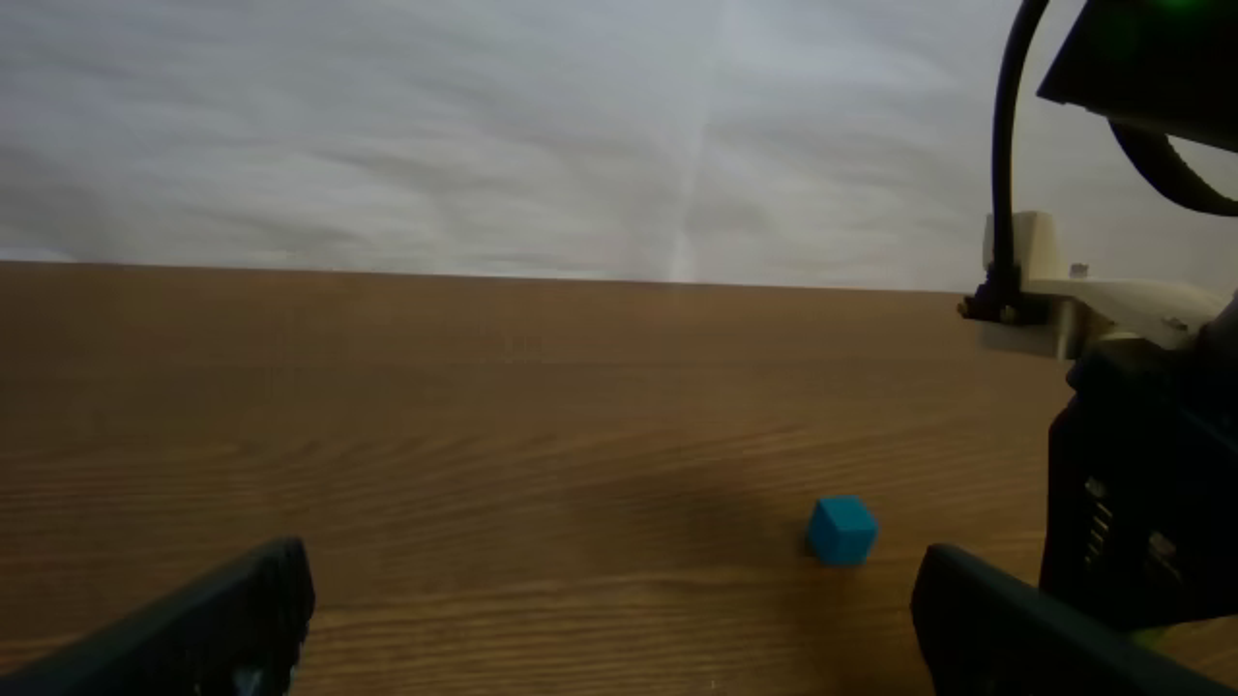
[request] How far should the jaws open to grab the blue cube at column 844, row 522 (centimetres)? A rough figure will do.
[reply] The blue cube at column 844, row 522: about 4 cm.
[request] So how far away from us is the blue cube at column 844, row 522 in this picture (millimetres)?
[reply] The camera is 354 mm from the blue cube at column 844, row 522.
